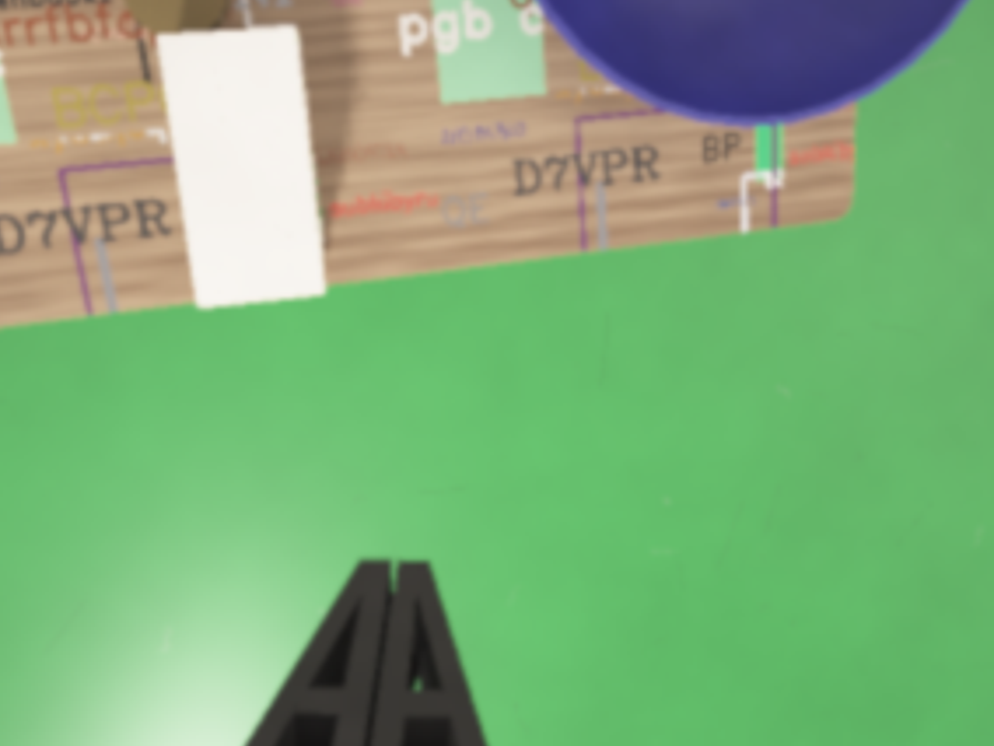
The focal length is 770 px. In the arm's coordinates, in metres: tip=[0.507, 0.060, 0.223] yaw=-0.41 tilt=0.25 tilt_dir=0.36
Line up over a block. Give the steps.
Block: at (243, 162)
Where the gripper would land: (355, 308)
Error right in the picture ≈ -0.034 m
Error up in the picture ≈ 0.057 m
Picture right, in the arm's axes = (cos(yaw), sin(yaw)) = (cos(-0.41), sin(-0.41)) = (0.917, -0.399)
Picture up, in the arm's axes = (-sin(yaw), cos(yaw)) = (0.399, 0.917)
Move = error right × picture right + error up × picture up = -0.034 × (0.917, -0.399) + 0.057 × (0.399, 0.917) = (-0.008, 0.066) m
New position = tip + move = (0.507, 0.060) + (-0.008, 0.066) = (0.499, 0.126) m
Distance to move = √((-0.008)² + 0.066²) = 0.066 m
Lined up already (within 0.02 m)? 0.066 ≥ 0.02, so no
